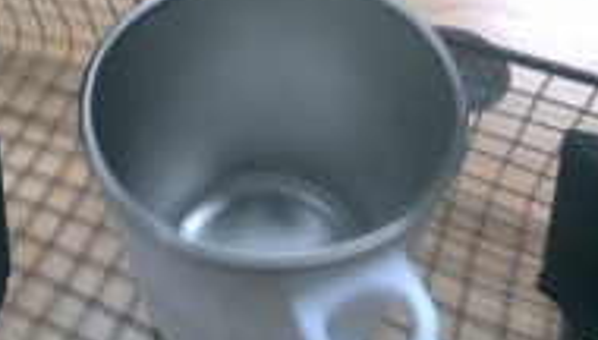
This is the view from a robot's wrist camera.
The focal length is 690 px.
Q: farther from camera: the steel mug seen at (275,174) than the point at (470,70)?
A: No
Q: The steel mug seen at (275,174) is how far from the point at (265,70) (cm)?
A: 4.2
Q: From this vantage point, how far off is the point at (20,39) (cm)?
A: 29.7
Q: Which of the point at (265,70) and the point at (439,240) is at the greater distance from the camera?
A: point at (439,240)
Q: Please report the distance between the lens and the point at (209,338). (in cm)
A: 16.6
